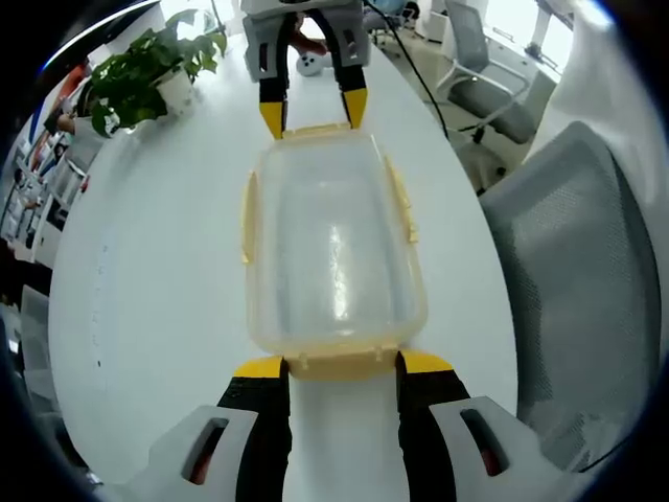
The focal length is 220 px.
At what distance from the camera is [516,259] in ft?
0.660

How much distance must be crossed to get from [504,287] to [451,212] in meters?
0.102

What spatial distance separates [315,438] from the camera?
0.478ft

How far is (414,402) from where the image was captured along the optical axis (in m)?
0.061

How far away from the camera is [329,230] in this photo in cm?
21.6

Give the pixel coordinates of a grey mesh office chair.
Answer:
[585, 283]

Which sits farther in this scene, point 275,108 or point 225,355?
point 225,355

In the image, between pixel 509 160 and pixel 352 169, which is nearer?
pixel 352 169

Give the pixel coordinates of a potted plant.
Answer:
[146,68]

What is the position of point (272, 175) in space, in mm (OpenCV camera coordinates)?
(-80, -90, 242)

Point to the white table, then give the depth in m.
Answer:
(157,283), 0.203 m

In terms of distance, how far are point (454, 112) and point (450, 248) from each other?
6.034 feet

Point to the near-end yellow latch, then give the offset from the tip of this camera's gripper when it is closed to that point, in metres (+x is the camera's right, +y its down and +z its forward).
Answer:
[342, 363], offset (0.004, 0.012, -0.010)

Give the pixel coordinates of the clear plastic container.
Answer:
(335, 246)

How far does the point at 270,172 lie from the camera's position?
0.243 meters

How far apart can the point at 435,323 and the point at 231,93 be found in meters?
0.559

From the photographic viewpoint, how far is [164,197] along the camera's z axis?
25.3 cm

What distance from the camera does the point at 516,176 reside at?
0.593ft

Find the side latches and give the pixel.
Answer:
(249, 214)

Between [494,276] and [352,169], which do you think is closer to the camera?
[494,276]

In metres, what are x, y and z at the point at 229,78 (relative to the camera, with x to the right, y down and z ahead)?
(-0.297, -0.462, 0.402)

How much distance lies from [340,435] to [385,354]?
0.111m

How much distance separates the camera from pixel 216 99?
1.164ft
